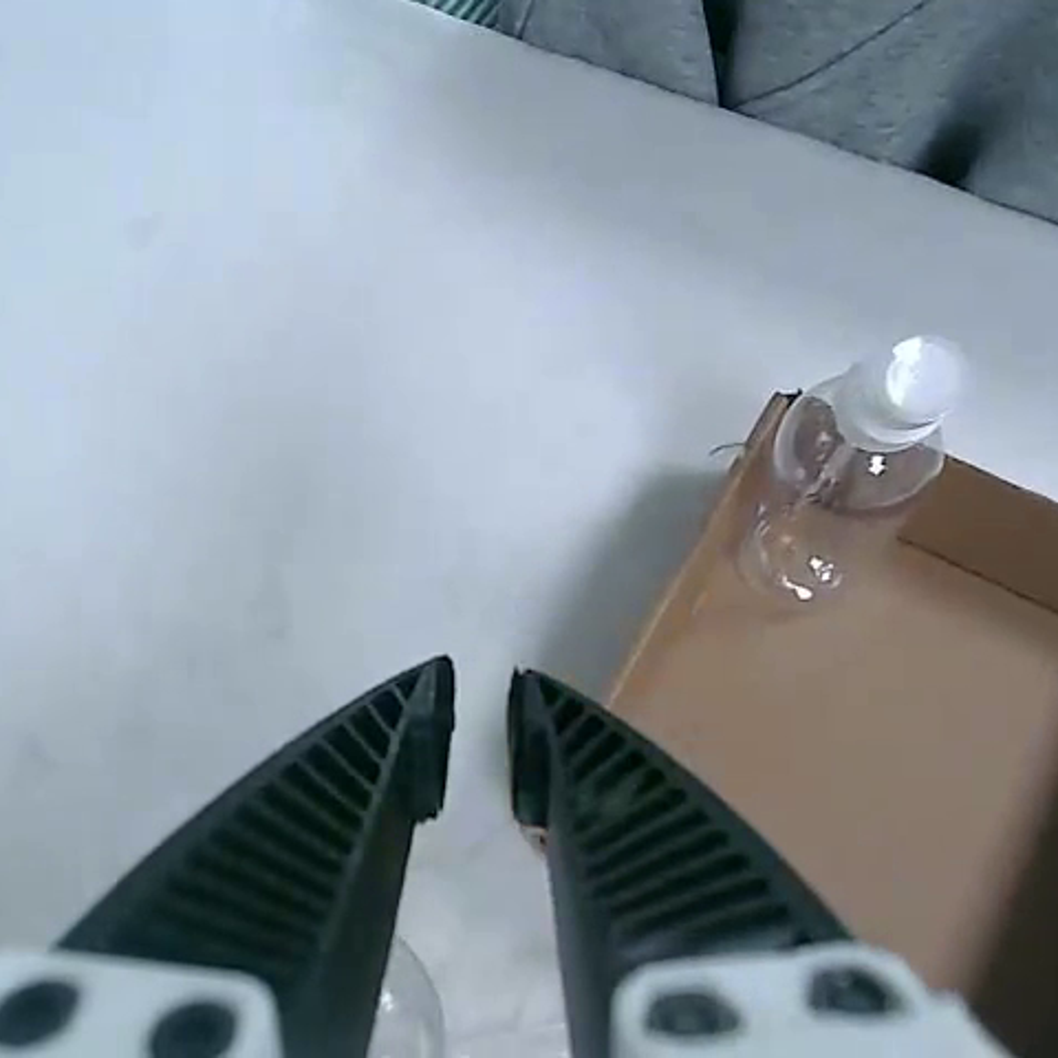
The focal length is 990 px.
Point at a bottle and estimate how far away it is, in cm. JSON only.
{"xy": [860, 450], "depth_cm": 23.4}
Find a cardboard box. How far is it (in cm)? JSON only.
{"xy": [968, 743], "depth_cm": 30.0}
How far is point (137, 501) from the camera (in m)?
0.35
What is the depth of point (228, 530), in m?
0.34
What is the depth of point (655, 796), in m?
0.11
